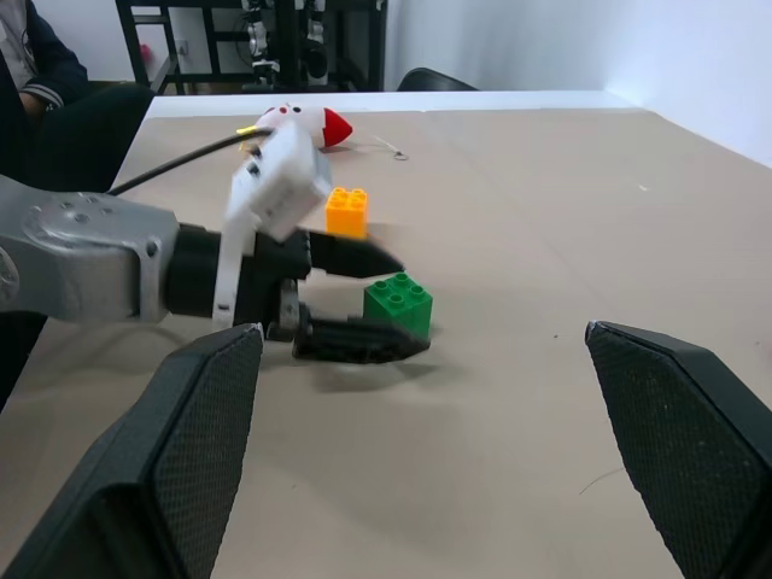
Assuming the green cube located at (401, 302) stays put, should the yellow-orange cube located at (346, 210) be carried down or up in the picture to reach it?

down

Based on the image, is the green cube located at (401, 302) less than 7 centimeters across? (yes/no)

yes

